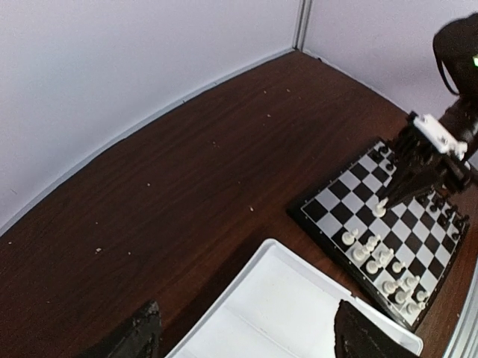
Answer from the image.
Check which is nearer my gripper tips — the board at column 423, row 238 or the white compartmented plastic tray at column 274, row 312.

the white compartmented plastic tray

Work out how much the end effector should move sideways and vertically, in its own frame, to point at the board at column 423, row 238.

right by 0.303 metres; down by 0.140 metres

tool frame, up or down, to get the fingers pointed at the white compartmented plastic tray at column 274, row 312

down

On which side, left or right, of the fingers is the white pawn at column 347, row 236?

right

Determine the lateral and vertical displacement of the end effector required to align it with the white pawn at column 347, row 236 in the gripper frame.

right by 0.147 metres; down by 0.124 metres

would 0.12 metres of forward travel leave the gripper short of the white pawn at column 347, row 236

yes

